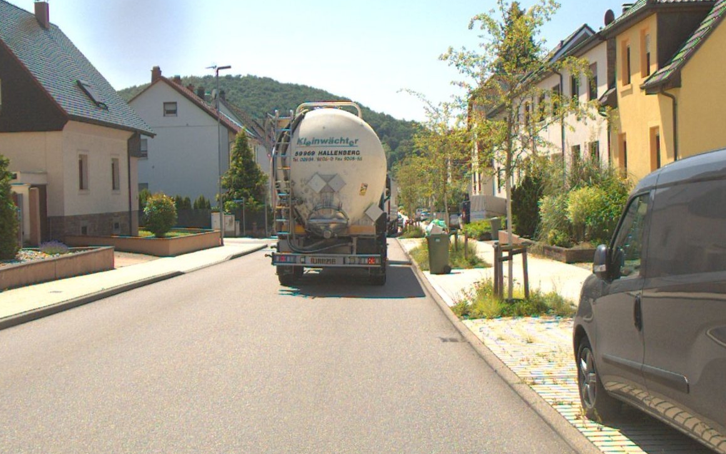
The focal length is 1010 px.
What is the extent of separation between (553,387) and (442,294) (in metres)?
11.2

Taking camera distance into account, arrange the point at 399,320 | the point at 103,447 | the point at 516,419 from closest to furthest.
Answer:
the point at 103,447 < the point at 516,419 < the point at 399,320

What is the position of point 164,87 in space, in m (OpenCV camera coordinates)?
(-13.94, -9.38, 70.42)

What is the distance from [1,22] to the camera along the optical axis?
3844 centimetres

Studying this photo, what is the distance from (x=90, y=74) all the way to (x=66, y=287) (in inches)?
1082

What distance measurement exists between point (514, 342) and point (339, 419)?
194 inches

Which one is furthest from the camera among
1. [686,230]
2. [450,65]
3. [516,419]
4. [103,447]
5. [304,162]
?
[304,162]

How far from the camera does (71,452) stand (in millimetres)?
6694

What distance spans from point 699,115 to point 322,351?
18.4m

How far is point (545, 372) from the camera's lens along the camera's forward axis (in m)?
9.97

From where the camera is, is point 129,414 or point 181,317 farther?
point 181,317

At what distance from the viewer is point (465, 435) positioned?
7315 mm

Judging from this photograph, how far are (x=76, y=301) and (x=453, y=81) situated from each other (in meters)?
7.64

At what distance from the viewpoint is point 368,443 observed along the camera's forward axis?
23.1 ft

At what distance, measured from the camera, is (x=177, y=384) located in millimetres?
9494

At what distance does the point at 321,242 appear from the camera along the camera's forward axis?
833 inches

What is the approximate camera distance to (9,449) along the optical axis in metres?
6.74

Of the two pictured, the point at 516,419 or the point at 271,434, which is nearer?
the point at 271,434

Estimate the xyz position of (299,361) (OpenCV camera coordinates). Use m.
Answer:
(-0.70, 1.40, 11.01)

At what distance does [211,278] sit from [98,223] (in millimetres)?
15707

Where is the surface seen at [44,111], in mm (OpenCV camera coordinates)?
(-11516, -3979, 36054)

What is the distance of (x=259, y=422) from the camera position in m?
7.75

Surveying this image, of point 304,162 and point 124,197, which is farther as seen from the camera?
point 124,197
